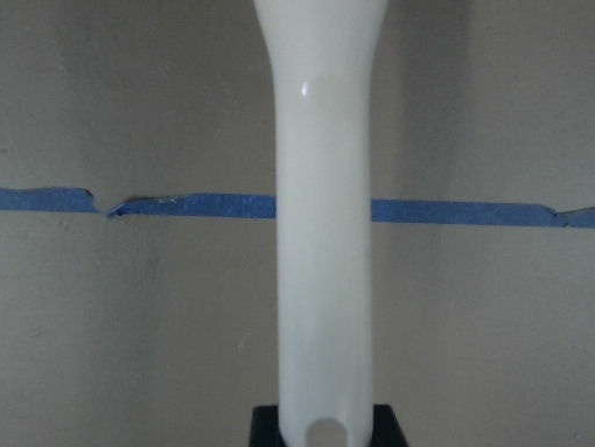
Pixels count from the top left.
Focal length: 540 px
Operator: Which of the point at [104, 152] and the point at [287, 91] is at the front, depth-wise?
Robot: the point at [287, 91]
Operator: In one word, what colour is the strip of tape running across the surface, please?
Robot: Blue
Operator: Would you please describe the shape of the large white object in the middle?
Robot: It is long and rounded like a tube, flaring wider toward the top of the photo.
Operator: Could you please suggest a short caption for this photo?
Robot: Smooth white object above a taped surface
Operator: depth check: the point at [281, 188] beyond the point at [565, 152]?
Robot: nope
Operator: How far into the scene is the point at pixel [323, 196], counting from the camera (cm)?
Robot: approximately 13.5 centimetres
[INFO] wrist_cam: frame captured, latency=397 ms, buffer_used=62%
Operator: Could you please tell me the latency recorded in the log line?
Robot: The recorded latency is 397 ms.
